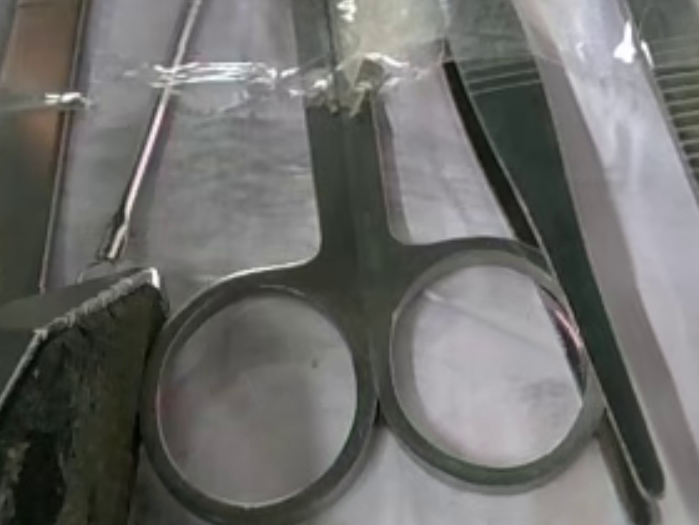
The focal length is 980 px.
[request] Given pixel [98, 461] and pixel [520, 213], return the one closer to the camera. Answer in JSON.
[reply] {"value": "pixel [98, 461]"}
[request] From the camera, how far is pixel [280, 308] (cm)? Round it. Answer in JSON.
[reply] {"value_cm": 11}
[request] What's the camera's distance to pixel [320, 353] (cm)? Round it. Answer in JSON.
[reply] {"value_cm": 10}
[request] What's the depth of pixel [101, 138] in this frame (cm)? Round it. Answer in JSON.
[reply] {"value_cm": 12}
